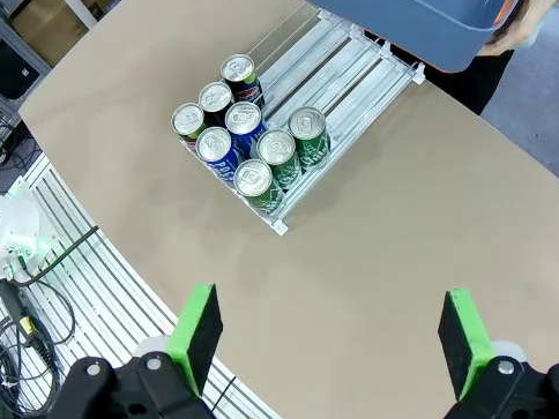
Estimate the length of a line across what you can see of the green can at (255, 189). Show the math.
True size ≈ 4.8 cm
Edges: (246, 199), (272, 173)
Size in pixels = √((272 - 246)² + (199 - 173)²) = 37 px
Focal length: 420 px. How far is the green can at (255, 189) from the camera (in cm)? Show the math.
Distance from the camera = focal length · true size / size in pixels = 420 · 4.8 / 37 = 54.5 cm
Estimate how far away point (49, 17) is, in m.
1.535
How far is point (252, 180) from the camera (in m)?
0.539
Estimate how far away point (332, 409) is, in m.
0.569
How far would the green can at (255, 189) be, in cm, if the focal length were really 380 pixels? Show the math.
Distance from the camera = focal length · true size / size in pixels = 380 · 4.8 / 37 = 49.3 cm
